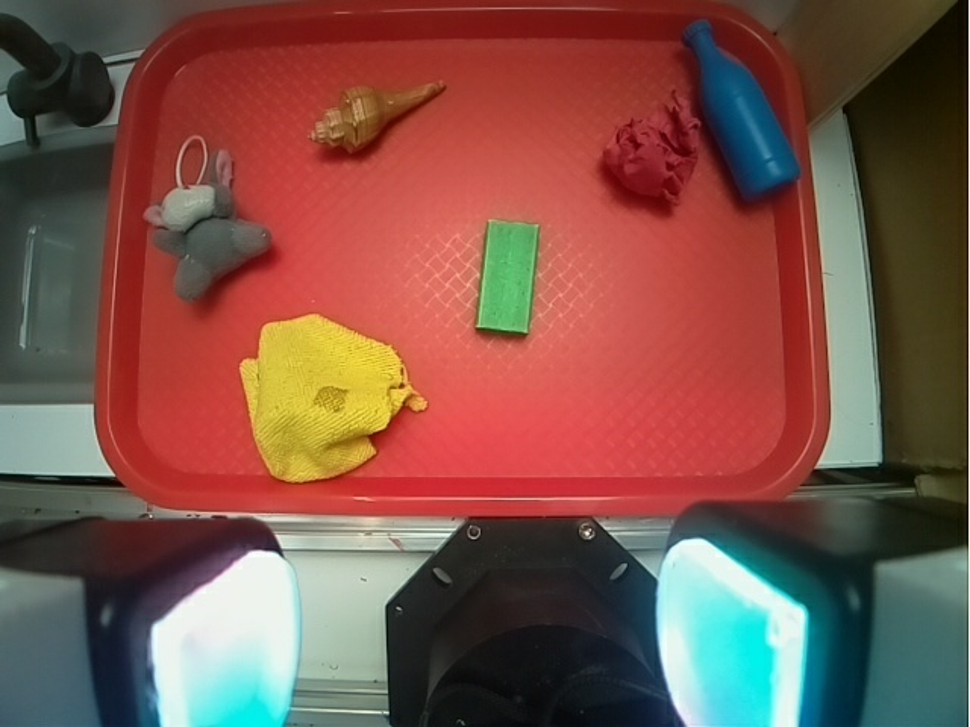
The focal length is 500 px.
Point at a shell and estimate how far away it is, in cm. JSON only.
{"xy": [372, 114], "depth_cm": 28.2}
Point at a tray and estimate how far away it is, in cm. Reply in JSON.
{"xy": [456, 489], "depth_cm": 27.1}
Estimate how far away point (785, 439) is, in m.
0.275
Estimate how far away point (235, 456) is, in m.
0.285
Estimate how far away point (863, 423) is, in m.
0.285
